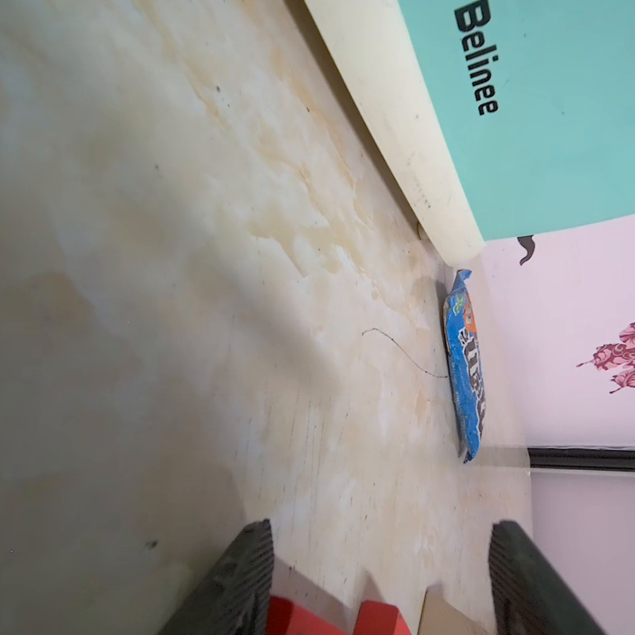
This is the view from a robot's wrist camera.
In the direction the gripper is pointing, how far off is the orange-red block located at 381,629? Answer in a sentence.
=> The approach-axis offset between the TCP and the orange-red block located at 381,629 is 1.8cm.
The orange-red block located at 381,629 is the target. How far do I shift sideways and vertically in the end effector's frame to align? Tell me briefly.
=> Go 0.2cm to the right and 6.5cm down.
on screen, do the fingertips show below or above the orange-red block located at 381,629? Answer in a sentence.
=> The fingertips appear above the orange-red block located at 381,629 in the camera image.
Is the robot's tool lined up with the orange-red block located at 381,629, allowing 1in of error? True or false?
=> false
